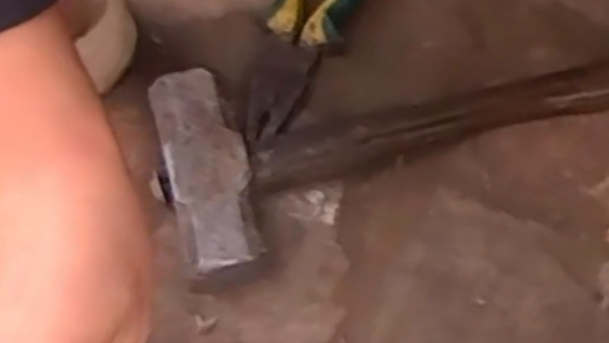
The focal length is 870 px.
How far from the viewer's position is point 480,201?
1.513 ft

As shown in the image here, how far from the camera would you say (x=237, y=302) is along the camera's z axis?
1.442 ft

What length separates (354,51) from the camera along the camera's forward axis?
0.50 meters

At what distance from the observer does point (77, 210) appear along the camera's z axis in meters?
0.30

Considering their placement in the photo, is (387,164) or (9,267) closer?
(9,267)

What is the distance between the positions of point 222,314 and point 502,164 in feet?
0.56

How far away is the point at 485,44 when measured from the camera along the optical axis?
1.664ft

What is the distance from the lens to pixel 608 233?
1.487 ft

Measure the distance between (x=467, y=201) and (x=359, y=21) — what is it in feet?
0.42

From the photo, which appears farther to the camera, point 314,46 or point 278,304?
point 314,46

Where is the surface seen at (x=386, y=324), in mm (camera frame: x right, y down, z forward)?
(42, 77, 437)

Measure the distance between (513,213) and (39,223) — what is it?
25.5 centimetres

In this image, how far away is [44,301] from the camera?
0.971 ft

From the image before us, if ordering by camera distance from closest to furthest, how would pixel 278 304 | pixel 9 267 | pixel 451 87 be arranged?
pixel 9 267 < pixel 278 304 < pixel 451 87

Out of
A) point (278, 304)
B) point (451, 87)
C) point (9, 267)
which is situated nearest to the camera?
point (9, 267)

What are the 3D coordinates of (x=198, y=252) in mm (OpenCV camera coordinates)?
(-49, 38, 413)

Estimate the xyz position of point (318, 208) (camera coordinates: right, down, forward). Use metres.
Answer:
(0.008, 0.020, 0.466)

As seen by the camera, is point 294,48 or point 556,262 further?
point 294,48

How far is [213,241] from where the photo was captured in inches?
16.35

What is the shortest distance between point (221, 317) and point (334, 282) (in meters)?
0.06

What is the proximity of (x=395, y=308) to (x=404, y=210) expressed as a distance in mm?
54

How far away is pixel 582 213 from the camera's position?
17.99 inches

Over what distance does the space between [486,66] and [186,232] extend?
0.20 meters
